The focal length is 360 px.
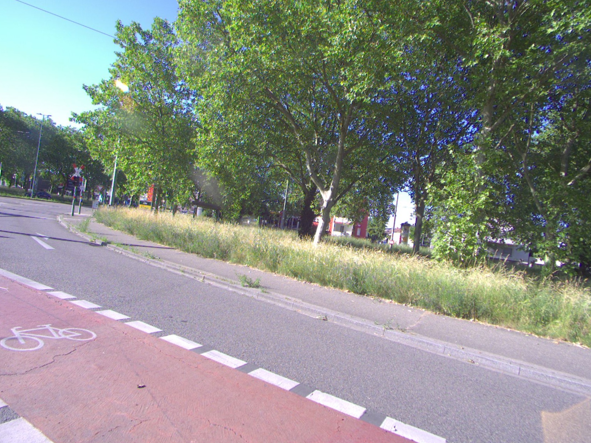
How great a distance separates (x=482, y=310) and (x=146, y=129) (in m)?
25.9

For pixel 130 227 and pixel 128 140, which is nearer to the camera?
pixel 130 227

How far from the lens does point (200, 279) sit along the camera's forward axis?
30.7ft

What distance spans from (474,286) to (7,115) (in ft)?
290

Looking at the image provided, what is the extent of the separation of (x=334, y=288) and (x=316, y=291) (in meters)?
0.82

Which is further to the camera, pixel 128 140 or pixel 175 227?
pixel 128 140

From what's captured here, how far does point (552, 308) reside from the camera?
7540 millimetres

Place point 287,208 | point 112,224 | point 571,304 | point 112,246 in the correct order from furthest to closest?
point 287,208
point 112,224
point 112,246
point 571,304

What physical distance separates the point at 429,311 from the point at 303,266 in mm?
3697

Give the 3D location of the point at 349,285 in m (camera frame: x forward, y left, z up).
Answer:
(9.18, -1.38, -1.56)

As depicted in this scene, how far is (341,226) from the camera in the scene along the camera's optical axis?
68.5 metres

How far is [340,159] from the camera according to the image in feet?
69.9

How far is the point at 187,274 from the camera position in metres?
9.85

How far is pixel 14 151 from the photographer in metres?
69.9

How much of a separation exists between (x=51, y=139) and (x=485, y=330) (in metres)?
93.5

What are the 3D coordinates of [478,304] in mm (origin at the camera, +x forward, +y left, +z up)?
(7998, -4013, -1764)

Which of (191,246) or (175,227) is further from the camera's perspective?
(175,227)

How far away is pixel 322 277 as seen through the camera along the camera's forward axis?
10.1 meters

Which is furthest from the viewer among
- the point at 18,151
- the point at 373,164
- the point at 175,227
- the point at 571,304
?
the point at 18,151

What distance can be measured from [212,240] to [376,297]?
6460mm

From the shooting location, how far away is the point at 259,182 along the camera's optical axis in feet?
108

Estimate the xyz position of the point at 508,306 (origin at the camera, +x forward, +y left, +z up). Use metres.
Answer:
(7.75, -4.53, -1.75)

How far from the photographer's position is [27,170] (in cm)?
7036
